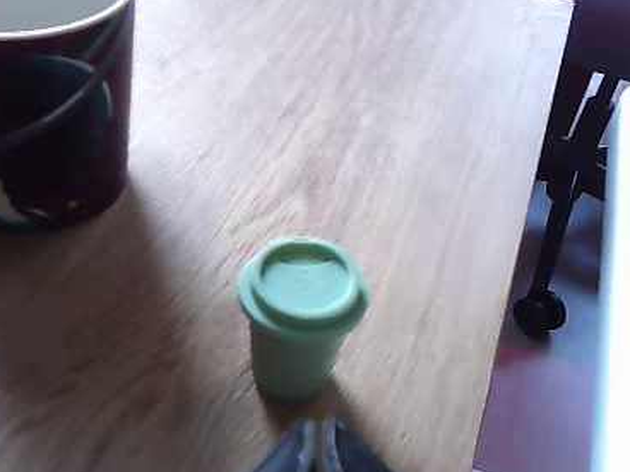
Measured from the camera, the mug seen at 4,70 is 225 millimetres away.
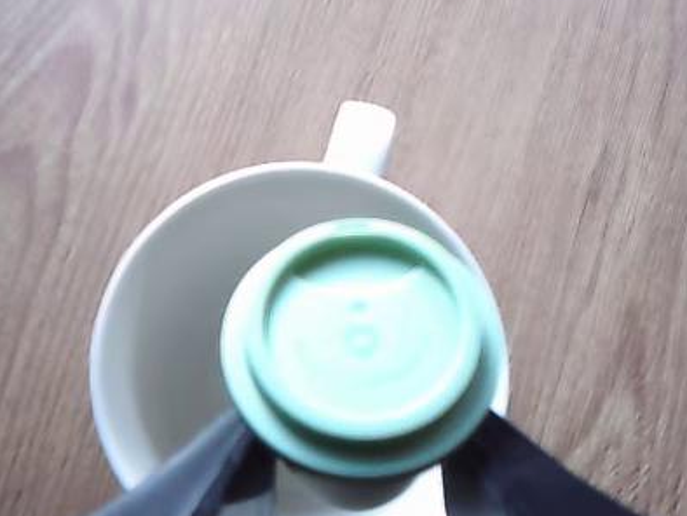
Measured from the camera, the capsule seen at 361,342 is 94 millimetres away.
